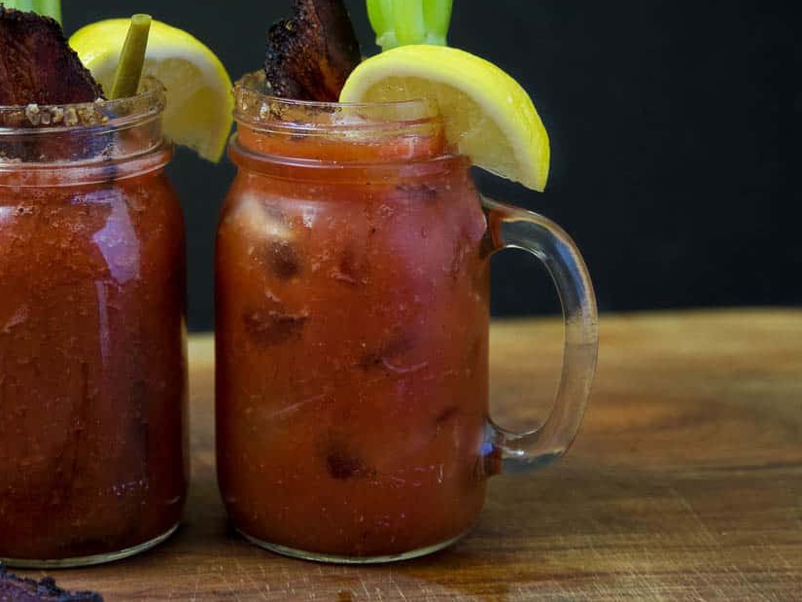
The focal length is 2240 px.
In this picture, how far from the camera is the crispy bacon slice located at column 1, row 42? 638 millimetres.
